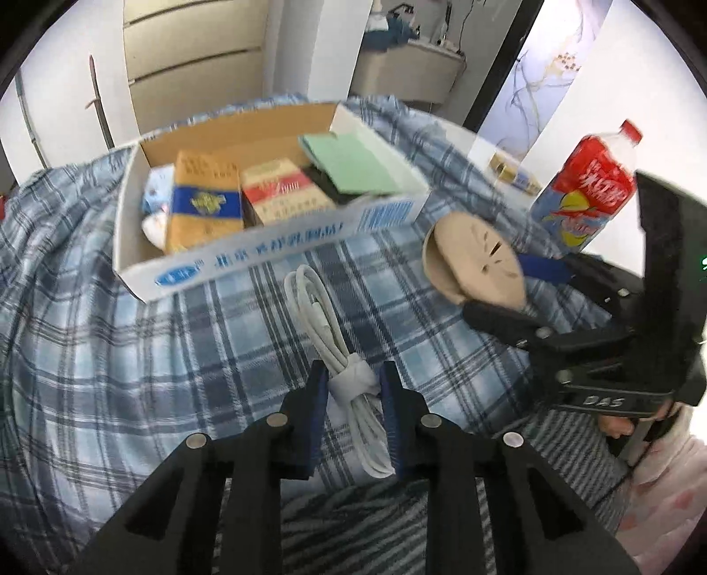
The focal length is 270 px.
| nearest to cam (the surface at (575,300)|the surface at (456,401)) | the surface at (456,401) |
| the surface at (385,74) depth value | 107.2 cm |
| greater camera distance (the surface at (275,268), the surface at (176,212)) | the surface at (275,268) |
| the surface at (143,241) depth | 16.3 cm |
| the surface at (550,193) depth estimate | 25.7 cm |
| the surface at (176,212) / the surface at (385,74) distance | 149.0 cm |
